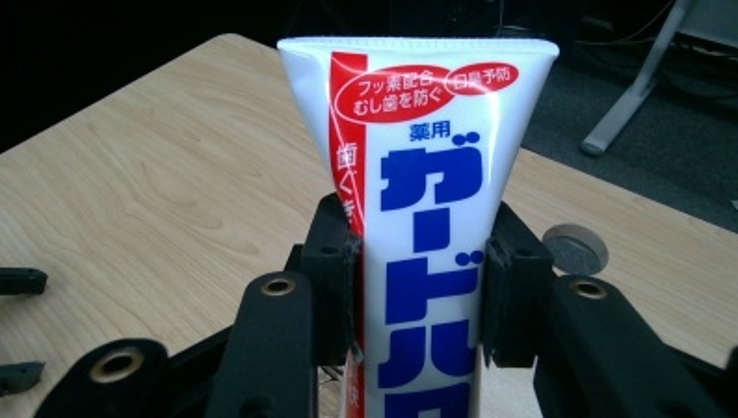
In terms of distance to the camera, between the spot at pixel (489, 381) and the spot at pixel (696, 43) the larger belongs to the spot at pixel (696, 43).
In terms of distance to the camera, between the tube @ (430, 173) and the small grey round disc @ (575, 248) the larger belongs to the small grey round disc.
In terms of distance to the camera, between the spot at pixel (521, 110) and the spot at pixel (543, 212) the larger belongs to the spot at pixel (543, 212).
